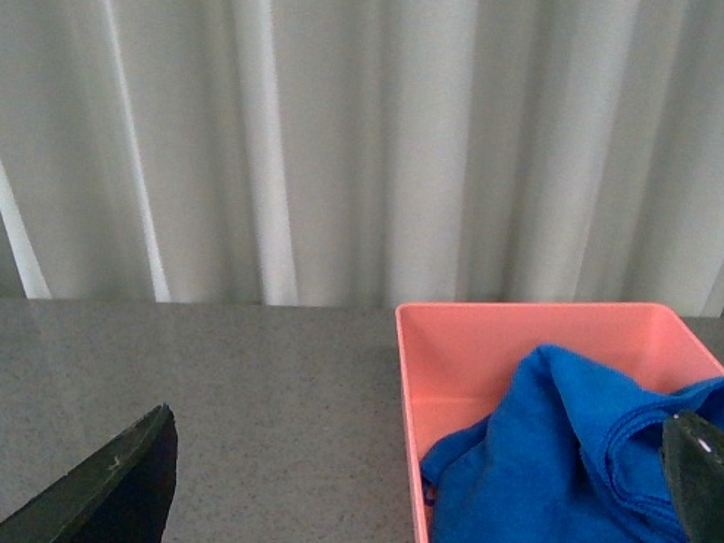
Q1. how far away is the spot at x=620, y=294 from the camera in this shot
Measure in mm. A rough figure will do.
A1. 728

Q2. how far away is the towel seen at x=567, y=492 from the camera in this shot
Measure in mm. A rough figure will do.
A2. 404

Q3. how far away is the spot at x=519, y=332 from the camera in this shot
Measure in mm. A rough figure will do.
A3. 534

